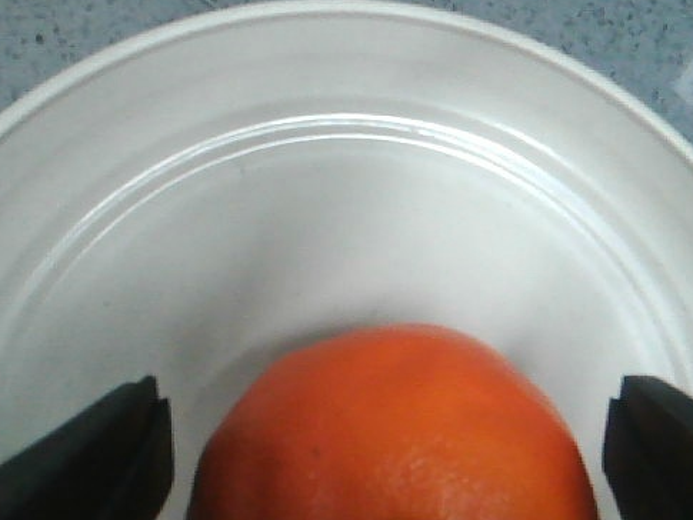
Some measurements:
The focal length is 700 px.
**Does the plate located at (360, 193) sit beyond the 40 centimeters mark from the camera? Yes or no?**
no

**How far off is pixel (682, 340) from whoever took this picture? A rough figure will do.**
Depth: 17 centimeters.

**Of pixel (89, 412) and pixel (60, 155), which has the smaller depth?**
Closer: pixel (89, 412)

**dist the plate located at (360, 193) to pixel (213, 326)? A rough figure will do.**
Estimated: 5 centimeters.

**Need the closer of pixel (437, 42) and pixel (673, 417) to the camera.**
Going with pixel (673, 417).

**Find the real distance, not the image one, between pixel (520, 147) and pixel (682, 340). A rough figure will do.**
It comes to 6 centimeters.

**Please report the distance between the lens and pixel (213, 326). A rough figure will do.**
About 16 centimeters.

